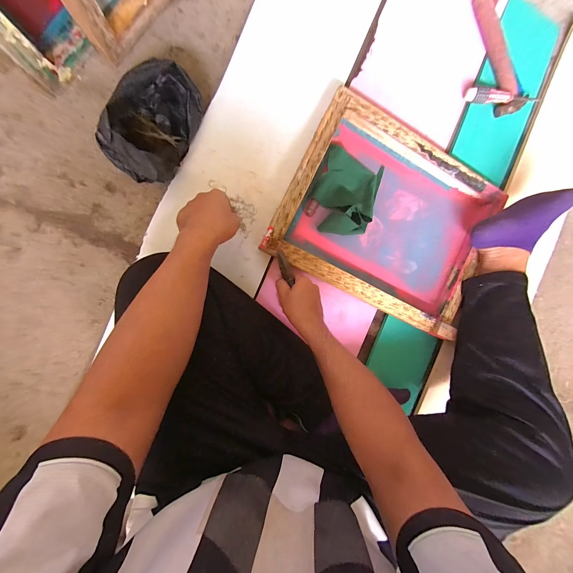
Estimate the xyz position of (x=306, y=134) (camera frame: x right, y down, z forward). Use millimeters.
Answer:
(42, -314, 539)

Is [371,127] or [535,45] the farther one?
[535,45]

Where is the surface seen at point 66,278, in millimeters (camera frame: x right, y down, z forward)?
(-414, -16, 492)

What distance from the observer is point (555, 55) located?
634mm

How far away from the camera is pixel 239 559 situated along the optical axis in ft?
0.829

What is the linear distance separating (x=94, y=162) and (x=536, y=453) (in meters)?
0.912

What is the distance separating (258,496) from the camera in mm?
310

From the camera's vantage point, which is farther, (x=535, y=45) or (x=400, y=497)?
(x=535, y=45)

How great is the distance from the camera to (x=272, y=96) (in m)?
0.538

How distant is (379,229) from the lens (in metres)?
0.590

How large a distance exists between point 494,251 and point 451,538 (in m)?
0.526

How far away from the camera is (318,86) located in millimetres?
549

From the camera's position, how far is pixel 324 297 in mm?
583

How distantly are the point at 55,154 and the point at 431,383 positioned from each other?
0.911 metres

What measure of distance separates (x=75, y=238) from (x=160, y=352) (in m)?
0.352

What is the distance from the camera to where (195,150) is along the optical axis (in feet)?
1.671

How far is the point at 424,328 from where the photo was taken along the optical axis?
0.583m

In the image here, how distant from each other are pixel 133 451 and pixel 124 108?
1.576ft

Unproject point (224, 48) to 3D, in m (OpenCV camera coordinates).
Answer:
(-0.123, -0.473, 0.520)

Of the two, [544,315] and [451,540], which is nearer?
[451,540]

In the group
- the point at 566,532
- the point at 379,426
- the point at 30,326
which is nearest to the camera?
the point at 379,426

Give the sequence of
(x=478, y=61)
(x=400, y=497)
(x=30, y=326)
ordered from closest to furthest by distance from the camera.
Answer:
(x=400, y=497)
(x=30, y=326)
(x=478, y=61)

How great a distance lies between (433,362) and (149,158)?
0.723 meters
